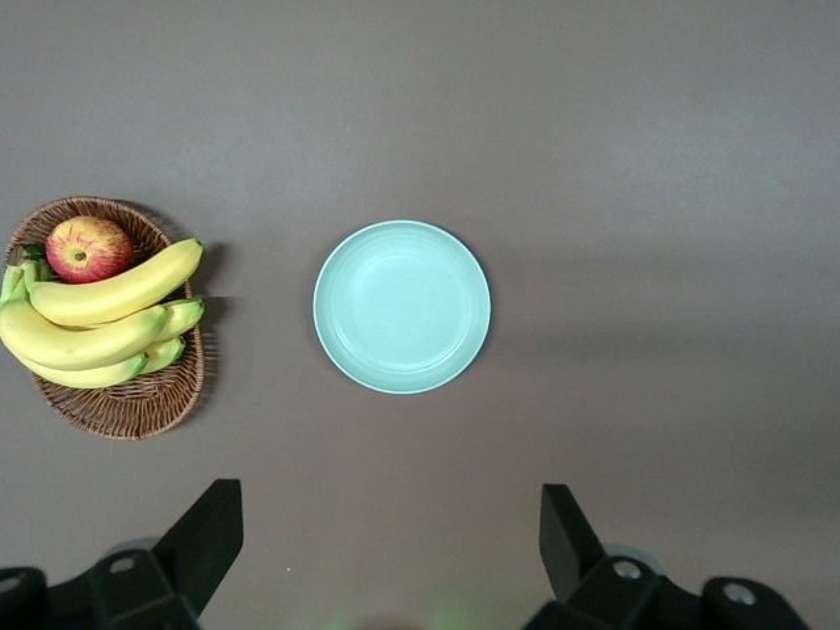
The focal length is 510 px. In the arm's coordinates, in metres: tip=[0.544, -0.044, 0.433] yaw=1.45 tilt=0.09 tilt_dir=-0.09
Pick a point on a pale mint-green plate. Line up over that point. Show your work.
Pale mint-green plate: pixel (402, 305)
Where the gripper would land: (413, 307)
Gap right in the image ~ -0.014 m
Gap up in the image ~ 0.003 m
Image right, in the arm's axes = (cos(yaw), sin(yaw)) = (cos(1.45), sin(1.45)) = (0.121, 0.993)
Image up, in the arm's axes = (-sin(yaw), cos(yaw)) = (-0.993, 0.121)
Move = gap right * image right + gap up * image up = -0.014 * (0.121, 0.993) + 0.003 * (-0.993, 0.121) = (-0.005, -0.014) m
New position = tip + move = (0.544, -0.044) + (-0.005, -0.014) = (0.539, -0.058) m
Distance to move = sqrt((-0.005)**2 + (-0.014)**2) = 0.015 m
Lined up already (within 0.02 m)? 0.015 < 0.02, so yes
